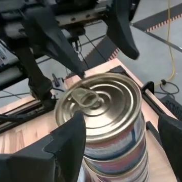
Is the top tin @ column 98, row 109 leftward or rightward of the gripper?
left

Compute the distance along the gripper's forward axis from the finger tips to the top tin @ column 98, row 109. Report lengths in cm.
4.1

